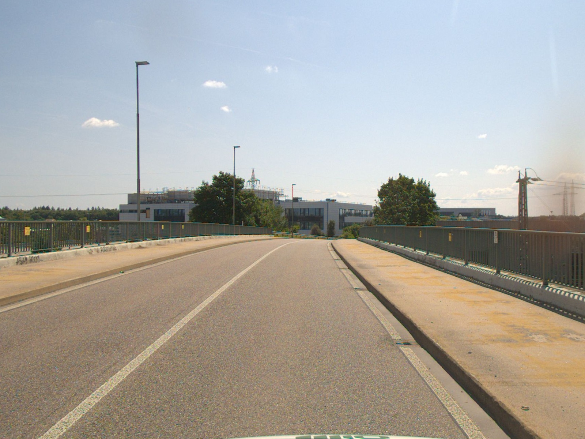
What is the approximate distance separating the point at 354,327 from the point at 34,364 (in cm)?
414

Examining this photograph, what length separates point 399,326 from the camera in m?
8.44

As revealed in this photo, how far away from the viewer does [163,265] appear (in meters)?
18.9

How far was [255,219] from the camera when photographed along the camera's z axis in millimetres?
76659

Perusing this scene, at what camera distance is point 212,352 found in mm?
6790

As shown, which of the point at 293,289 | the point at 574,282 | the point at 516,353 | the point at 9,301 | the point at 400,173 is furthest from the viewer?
the point at 400,173

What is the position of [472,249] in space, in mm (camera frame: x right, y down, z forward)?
(4508, 723, 14664)

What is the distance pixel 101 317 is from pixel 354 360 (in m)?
4.32

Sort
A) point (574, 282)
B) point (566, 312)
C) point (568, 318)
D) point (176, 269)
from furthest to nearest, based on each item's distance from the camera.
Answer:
point (176, 269)
point (574, 282)
point (566, 312)
point (568, 318)

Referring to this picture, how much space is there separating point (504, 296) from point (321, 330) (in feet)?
13.1

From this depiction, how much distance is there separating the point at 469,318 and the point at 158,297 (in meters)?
5.85

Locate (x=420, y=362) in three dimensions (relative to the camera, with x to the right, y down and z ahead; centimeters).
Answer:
(137, 146, 630)

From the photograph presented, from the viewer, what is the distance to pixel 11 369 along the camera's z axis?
6.00 m

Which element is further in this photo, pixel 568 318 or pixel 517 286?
pixel 517 286

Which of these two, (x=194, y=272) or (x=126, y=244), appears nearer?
(x=194, y=272)

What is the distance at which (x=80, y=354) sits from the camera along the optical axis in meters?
6.58

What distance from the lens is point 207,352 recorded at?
677 centimetres

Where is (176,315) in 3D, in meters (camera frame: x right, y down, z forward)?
(-1.79, 1.42, 9.20)

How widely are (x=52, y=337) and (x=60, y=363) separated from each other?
4.97ft

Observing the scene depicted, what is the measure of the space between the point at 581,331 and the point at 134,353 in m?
5.34

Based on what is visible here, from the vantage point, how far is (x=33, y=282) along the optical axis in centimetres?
1217

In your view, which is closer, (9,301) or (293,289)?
(9,301)

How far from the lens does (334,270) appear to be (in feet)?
59.7
